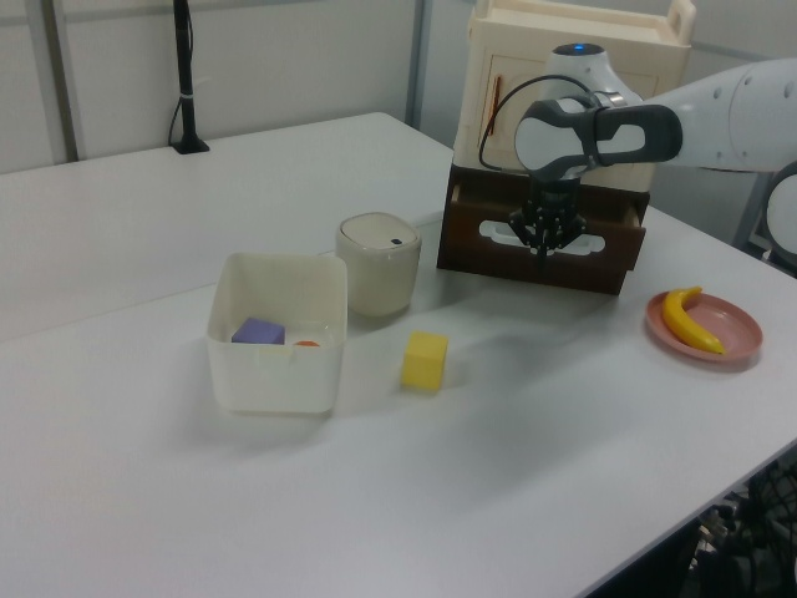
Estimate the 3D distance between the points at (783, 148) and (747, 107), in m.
0.05
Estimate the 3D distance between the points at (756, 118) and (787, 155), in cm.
4.4
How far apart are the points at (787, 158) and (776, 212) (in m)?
0.10
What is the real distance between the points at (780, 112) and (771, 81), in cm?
3.6
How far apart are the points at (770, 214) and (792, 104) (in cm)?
11.1
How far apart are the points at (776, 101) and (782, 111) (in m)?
0.01
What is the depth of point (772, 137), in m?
0.71
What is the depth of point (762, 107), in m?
0.71
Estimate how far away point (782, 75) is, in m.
0.70
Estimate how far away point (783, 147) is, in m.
0.71
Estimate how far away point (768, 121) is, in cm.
70.7
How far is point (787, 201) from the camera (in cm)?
63.4
